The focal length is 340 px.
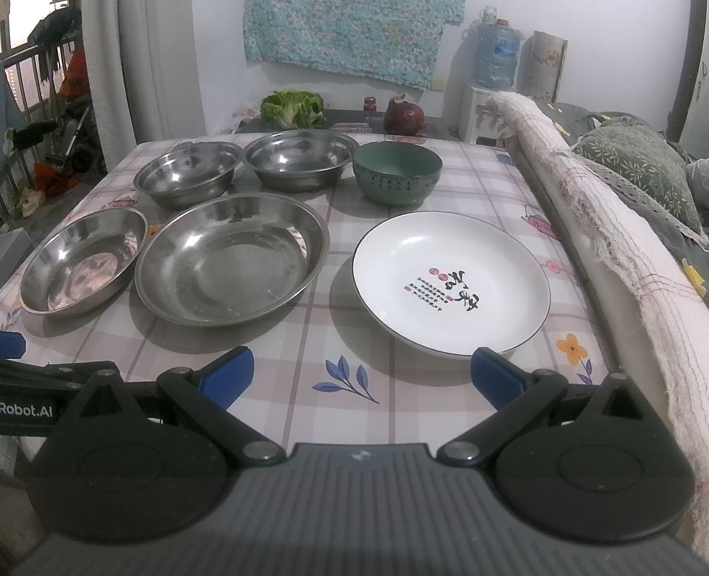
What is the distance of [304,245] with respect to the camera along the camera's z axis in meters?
0.35

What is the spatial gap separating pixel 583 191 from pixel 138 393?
1.716 feet

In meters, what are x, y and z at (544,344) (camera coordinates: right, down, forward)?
(0.173, 0.054, 0.276)

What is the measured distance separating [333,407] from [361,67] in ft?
7.08

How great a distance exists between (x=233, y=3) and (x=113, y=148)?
1156 millimetres

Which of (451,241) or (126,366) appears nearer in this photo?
(126,366)

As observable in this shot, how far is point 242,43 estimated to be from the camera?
1751 mm

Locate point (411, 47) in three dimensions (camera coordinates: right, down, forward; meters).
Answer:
(0.347, -1.467, 1.690)

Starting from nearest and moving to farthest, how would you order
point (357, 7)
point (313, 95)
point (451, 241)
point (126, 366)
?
point (126, 366), point (451, 241), point (313, 95), point (357, 7)

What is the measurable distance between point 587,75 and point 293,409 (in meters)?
2.45

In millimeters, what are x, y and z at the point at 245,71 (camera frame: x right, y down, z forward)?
(-749, -1455, 1897)

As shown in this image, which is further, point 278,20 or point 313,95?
point 278,20

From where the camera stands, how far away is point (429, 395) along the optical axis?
244mm

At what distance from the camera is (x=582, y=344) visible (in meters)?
0.28

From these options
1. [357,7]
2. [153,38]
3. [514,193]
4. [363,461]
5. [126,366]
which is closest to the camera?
[363,461]

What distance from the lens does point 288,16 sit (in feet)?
5.22

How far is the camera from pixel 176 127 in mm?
1601

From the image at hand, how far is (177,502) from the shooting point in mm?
40

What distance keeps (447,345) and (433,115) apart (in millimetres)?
2141

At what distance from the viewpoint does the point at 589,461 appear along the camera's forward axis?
45mm

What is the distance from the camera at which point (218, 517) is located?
0.128ft

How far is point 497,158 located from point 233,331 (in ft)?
1.81
